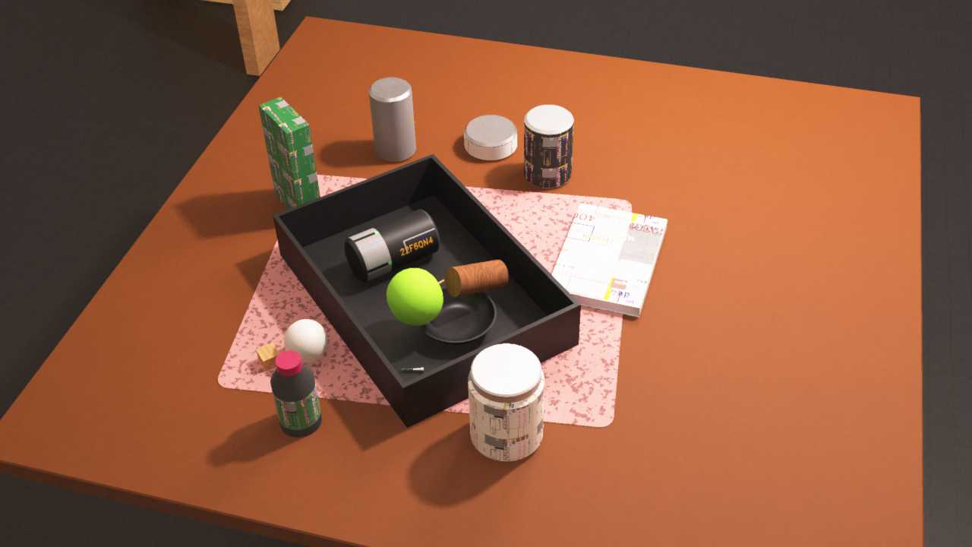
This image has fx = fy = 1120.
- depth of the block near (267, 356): 1.4 m
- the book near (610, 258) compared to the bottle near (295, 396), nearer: The bottle
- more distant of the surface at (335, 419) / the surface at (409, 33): The surface at (409, 33)
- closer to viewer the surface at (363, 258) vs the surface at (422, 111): The surface at (363, 258)
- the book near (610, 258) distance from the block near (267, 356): 0.5 m
